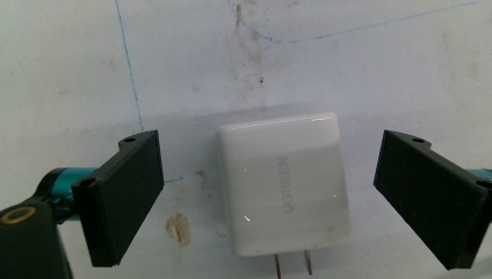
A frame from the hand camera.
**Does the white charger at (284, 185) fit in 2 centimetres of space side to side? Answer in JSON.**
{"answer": false}

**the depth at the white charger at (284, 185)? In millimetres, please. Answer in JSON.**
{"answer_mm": 93}

